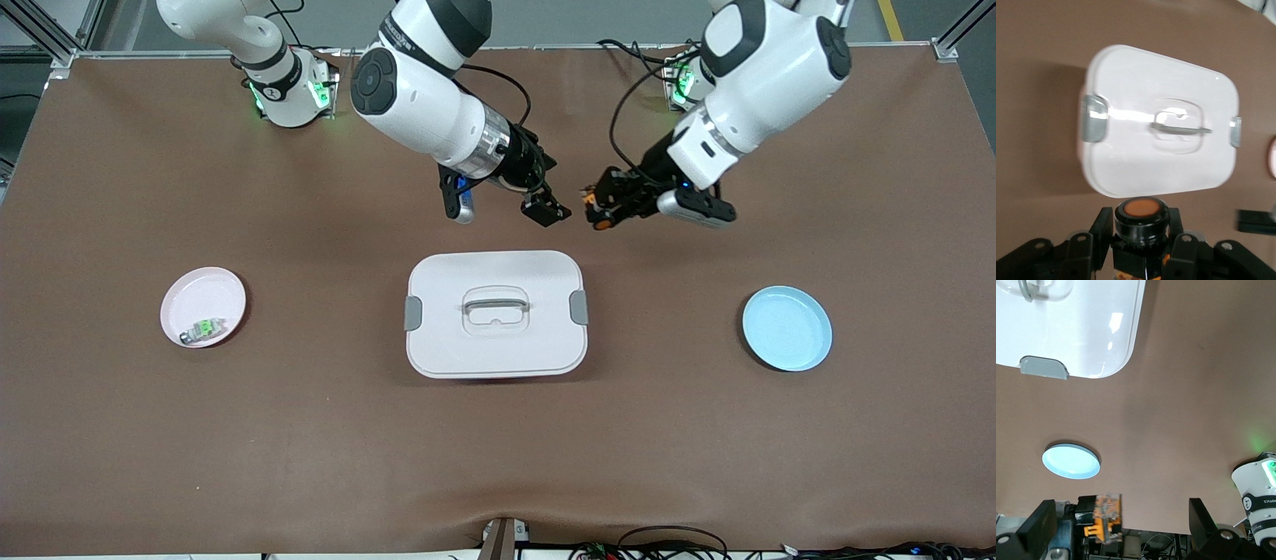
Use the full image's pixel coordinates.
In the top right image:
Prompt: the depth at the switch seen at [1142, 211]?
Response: roughly 13.7 centimetres

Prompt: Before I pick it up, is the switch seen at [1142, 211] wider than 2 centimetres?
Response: yes

